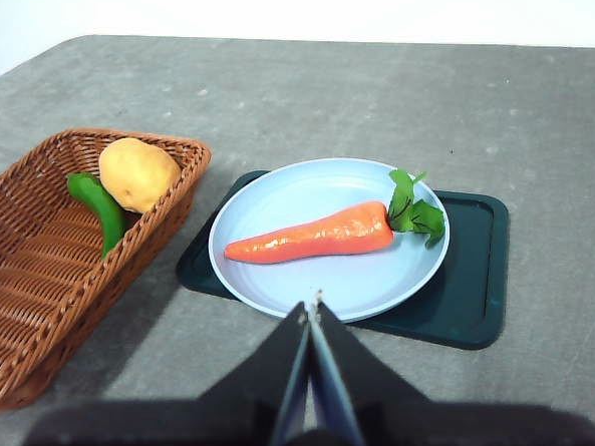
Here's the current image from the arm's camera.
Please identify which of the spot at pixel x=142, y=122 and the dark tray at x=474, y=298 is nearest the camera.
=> dark tray at x=474, y=298
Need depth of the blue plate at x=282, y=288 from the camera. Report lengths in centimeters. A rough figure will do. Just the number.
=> 36
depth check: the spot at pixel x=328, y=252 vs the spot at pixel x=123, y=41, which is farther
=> spot at pixel x=123, y=41
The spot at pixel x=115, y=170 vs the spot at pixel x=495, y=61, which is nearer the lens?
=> spot at pixel x=115, y=170
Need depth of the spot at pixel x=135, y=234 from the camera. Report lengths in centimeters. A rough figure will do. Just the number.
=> 35
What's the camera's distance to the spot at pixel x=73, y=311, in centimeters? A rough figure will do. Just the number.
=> 30
